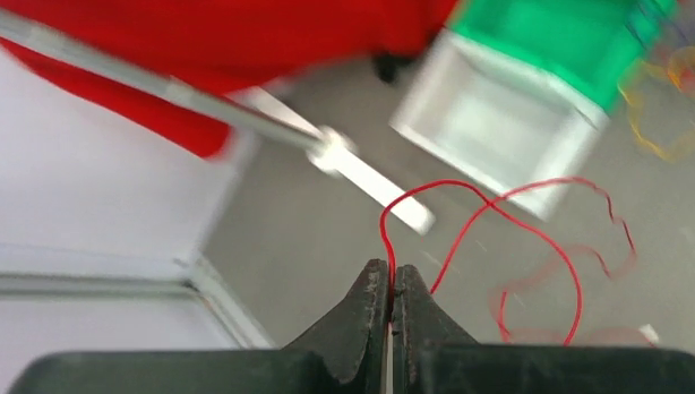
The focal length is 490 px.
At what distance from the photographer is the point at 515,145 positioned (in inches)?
21.01

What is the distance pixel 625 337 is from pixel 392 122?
37.3cm

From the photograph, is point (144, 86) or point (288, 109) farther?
point (288, 109)

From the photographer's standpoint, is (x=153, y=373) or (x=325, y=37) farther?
(x=325, y=37)

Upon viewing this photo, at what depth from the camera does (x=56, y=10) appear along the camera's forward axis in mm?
437

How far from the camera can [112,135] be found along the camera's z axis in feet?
2.221

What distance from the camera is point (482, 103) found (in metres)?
0.567

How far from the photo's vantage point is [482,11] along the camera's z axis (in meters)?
0.530

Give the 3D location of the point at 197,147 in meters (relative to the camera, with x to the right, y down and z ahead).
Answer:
(-0.199, -0.066, 0.680)

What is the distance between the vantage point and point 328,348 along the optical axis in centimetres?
8.0

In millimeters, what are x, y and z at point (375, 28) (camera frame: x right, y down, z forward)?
(32, -189, 553)

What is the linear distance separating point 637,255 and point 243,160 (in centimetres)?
59.0

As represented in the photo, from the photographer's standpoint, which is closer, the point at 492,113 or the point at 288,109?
the point at 492,113

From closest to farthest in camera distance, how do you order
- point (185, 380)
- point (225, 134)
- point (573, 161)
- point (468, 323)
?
1. point (185, 380)
2. point (573, 161)
3. point (468, 323)
4. point (225, 134)

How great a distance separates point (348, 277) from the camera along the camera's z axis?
0.647 m

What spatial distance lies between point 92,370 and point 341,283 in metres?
0.626

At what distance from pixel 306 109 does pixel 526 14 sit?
0.341 metres

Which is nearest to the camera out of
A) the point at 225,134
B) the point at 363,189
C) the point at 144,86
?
the point at 144,86

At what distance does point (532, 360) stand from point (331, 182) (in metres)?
0.662

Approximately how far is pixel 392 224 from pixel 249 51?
0.864 feet

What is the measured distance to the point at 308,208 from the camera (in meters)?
0.711

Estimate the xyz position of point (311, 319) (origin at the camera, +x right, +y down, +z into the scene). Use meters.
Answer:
(-0.047, 0.168, 0.673)

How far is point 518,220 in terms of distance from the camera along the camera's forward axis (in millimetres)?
518
